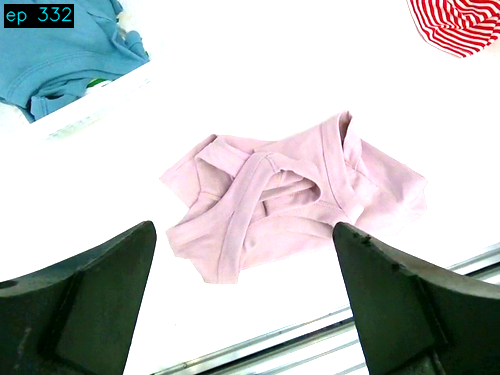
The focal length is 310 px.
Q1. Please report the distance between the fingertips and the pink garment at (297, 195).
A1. 22.3cm.

